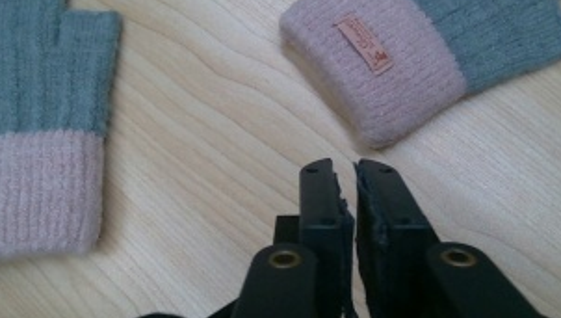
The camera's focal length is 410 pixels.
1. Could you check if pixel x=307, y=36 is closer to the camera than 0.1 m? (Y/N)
N
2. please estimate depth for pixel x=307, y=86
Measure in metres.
Depth: 0.19 m.
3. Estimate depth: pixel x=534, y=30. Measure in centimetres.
18 cm.
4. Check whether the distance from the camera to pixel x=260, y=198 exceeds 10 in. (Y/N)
N
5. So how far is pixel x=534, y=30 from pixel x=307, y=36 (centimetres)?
I'd say 11 cm.
